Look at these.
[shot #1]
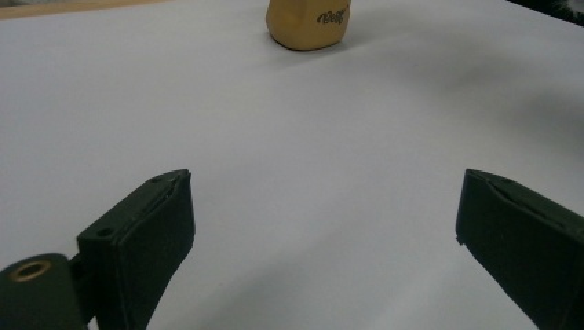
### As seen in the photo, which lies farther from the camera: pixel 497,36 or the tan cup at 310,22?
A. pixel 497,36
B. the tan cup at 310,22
A. pixel 497,36

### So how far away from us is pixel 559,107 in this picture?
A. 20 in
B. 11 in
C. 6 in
B. 11 in

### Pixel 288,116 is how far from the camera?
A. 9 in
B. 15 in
A. 9 in

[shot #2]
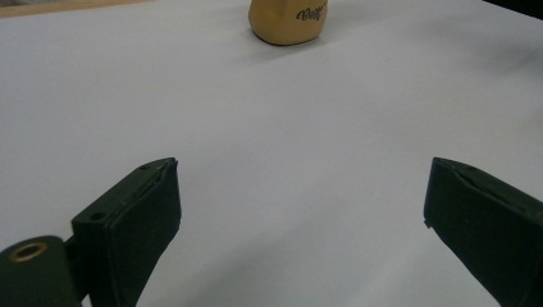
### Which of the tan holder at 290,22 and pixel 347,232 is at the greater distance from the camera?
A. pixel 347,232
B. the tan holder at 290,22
B. the tan holder at 290,22

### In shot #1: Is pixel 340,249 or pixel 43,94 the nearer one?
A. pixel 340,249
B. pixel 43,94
A. pixel 340,249

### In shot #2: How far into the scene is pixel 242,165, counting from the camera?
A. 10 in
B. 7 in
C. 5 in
B. 7 in

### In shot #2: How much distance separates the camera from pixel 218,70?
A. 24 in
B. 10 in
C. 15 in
B. 10 in

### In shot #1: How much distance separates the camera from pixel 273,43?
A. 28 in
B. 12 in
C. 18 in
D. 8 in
B. 12 in

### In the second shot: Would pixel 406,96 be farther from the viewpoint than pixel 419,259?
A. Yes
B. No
A. Yes

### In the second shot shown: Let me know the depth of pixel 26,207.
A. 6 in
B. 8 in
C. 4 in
A. 6 in

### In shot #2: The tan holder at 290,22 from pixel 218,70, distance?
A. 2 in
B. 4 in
B. 4 in

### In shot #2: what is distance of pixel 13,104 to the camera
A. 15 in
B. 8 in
B. 8 in

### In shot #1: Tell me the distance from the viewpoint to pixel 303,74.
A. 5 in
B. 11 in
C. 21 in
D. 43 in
B. 11 in

